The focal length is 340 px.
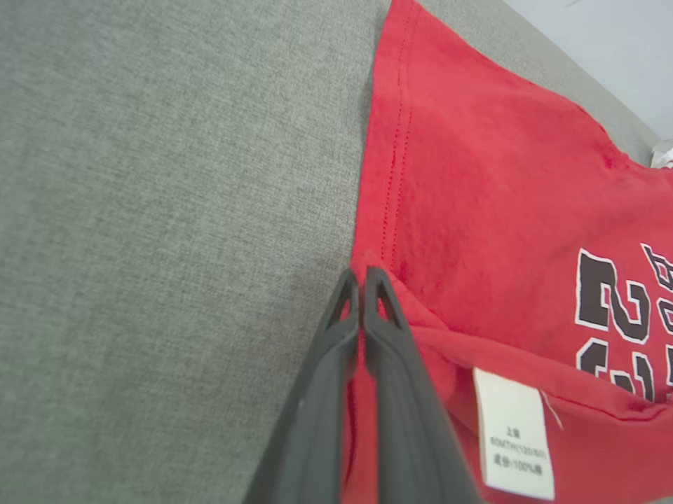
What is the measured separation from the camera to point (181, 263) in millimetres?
106

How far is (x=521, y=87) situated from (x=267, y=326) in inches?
7.66

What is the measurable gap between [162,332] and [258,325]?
27mm

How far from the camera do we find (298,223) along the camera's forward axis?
12.4 centimetres

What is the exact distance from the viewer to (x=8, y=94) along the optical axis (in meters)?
0.10

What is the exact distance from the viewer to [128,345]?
96 millimetres

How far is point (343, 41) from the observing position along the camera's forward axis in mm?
158

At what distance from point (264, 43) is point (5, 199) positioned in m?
0.10

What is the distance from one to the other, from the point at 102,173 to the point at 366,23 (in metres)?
0.14

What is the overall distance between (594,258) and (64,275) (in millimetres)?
241

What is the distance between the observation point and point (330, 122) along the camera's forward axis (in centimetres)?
14.1

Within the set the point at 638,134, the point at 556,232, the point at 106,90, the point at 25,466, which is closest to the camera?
the point at 25,466

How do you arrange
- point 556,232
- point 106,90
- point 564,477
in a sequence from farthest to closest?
1. point 556,232
2. point 564,477
3. point 106,90

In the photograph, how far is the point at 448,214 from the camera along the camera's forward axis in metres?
0.14

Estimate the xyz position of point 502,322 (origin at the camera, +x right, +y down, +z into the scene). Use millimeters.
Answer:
(71, 30, 141)

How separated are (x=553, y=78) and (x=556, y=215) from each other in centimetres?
14.5

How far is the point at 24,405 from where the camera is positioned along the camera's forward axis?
0.281 ft

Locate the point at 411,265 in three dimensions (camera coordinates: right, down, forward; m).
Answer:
(0.030, 0.006, 0.134)

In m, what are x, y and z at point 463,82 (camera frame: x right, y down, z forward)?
(0.066, -0.088, 0.176)

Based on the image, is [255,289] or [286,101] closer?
[255,289]

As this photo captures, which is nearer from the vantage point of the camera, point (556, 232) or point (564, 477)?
point (564, 477)

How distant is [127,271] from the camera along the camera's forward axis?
0.10 metres

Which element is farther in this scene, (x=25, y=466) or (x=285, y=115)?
(x=285, y=115)
